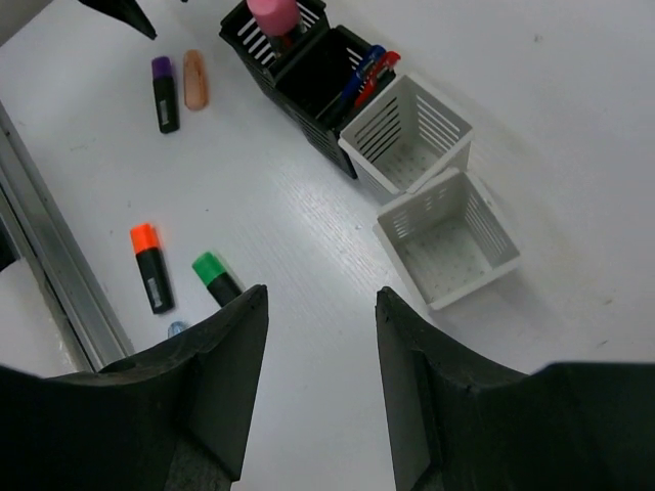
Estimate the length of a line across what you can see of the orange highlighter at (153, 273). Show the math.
True span ~ 10.6 cm
Edges: (141, 224), (163, 312)
Span in pixels = sqrt((163 - 141)**2 + (312 - 224)**2) = 91 px
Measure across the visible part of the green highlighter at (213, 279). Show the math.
True span ~ 2.7 cm
Edges: (206, 286), (226, 270)
Span in pixels = sqrt((226 - 206)**2 + (286 - 270)**2) = 26 px
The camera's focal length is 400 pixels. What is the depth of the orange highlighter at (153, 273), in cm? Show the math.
Depth = focal length * true span / span in pixels = 400 * 10.6 / 91 = 46.6 cm
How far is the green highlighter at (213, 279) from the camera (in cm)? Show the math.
Depth = focal length * true span / span in pixels = 400 * 2.7 / 26 = 41.5 cm
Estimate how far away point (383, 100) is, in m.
0.334
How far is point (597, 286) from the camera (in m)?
0.353
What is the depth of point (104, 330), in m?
0.458
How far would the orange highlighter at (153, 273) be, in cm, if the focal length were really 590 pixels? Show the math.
Depth = focal length * true span / span in pixels = 590 * 10.6 / 91 = 68.7 cm
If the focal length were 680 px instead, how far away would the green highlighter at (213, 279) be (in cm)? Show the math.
Depth = focal length * true span / span in pixels = 680 * 2.7 / 26 = 70.6 cm
